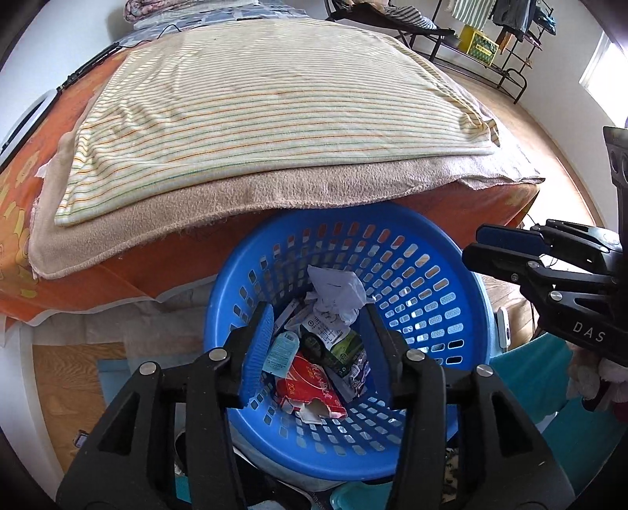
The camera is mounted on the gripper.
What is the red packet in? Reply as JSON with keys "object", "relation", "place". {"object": "red packet", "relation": "in", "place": "blue basket"}
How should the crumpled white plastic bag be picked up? Pinch a loose fold of it gently and lift it straight up, so that nothing else is dragged along.
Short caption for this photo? Robot gripper over a basket beside a bed
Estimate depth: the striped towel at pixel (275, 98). 18.9 cm
